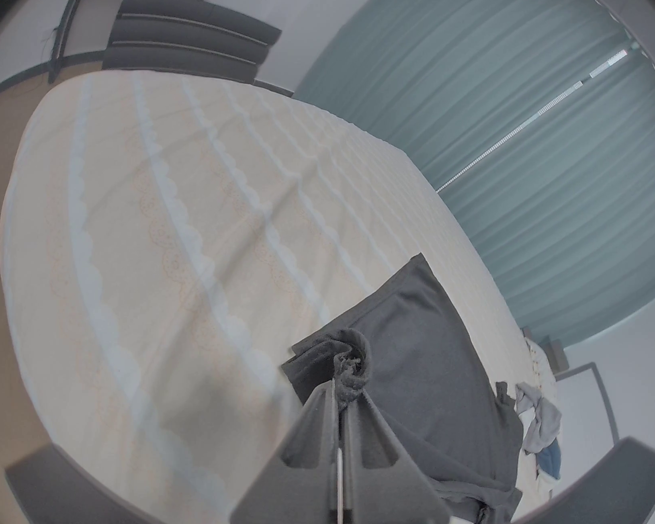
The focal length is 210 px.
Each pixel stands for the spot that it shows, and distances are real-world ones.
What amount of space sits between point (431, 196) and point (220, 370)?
1038mm

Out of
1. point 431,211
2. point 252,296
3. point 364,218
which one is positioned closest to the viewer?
point 252,296

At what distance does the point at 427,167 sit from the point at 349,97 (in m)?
0.887

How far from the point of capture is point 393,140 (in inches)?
55.47

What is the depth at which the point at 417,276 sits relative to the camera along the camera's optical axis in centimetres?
31.5

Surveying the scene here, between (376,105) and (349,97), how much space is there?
274 mm

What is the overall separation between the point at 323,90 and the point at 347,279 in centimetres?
209.4

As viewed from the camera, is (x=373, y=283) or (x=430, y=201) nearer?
(x=373, y=283)

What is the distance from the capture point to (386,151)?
2.585 feet

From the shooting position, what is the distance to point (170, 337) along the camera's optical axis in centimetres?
10.3

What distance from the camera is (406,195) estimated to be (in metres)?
0.567

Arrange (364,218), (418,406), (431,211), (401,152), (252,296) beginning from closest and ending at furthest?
1. (252,296)
2. (418,406)
3. (364,218)
4. (431,211)
5. (401,152)

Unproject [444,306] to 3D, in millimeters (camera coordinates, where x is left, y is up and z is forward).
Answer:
(-203, -74, 325)

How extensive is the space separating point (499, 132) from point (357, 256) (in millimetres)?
1531

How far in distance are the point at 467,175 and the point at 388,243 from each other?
133.6cm

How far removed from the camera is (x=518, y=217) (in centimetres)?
106.3

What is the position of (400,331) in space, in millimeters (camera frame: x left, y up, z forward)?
(-87, -81, 229)

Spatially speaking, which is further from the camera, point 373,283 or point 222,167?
point 373,283

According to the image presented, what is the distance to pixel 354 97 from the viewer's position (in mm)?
1467

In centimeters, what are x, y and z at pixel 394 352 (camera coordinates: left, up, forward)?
(-7.2, -9.7, 20.4)

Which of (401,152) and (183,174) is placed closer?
(183,174)

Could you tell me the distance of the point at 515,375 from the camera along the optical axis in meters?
0.484

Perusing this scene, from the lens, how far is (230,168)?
0.205 m
